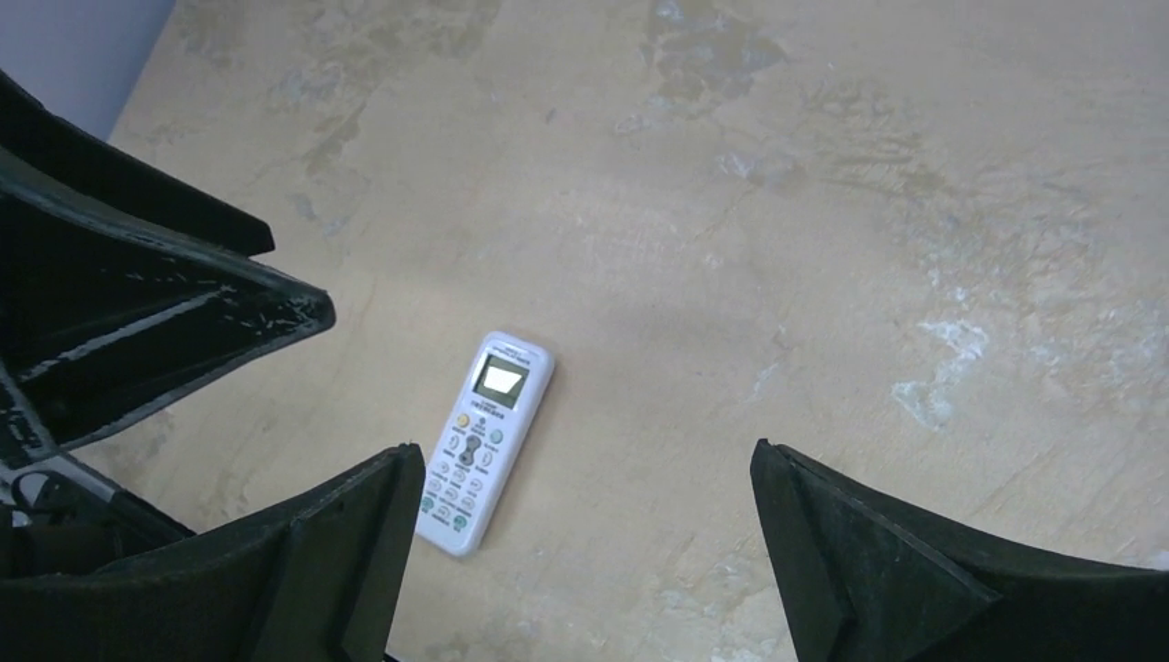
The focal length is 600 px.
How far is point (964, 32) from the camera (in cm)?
34.4
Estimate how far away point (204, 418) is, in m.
0.46
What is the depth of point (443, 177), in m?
0.44
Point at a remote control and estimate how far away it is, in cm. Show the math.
Position in the image: (501, 393)
Opposite edges: (436, 543), (523, 340)
Size in pixels = √((523 - 436)² + (543 - 340)²) = 221 px
Real size ≈ 13.0 cm
Distance = focal length × real size / size in pixels = 600 × 13.0 / 221 = 35.3 cm
